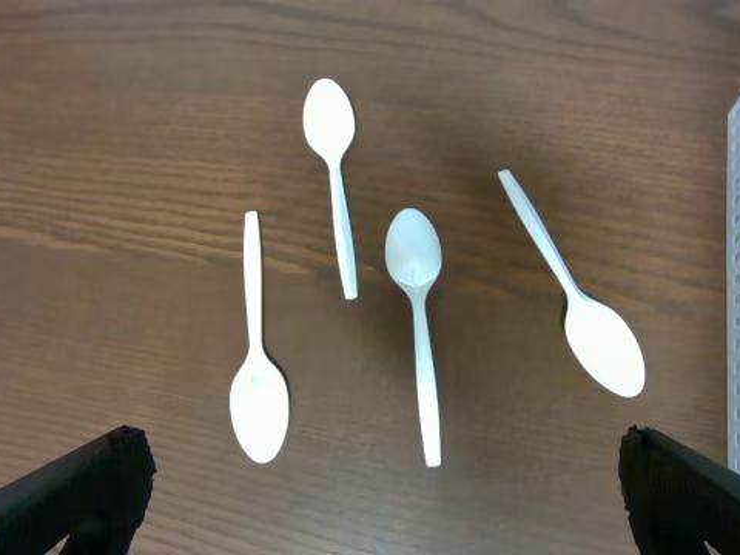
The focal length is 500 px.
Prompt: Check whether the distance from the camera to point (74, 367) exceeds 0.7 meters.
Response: no

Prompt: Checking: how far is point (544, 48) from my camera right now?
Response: Looking through the camera, point (544, 48) is about 38.3 centimeters away.

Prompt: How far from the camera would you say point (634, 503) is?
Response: The camera is separated from point (634, 503) by 8.9 centimeters.

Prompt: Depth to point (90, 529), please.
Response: The range from the camera to point (90, 529) is 8.4 centimeters.

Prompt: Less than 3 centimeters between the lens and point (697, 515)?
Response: no

